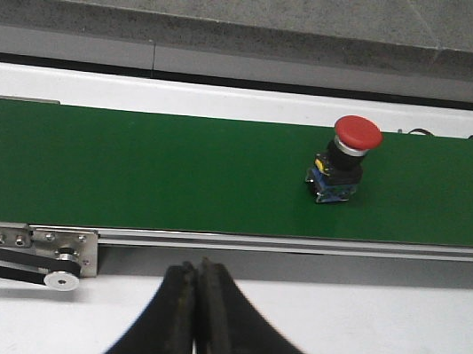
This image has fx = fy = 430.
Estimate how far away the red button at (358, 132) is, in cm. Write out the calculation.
Physical size ≈ 3.6 cm
Edges: (336, 132), (380, 132)
Apparent size = 380 - 336 = 44 px
Depth = focal length * physical size / apparent size = 430 * 3.6 / 44 = 35.2 cm
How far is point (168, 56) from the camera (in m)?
0.586
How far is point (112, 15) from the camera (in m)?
0.532
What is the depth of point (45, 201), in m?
0.353
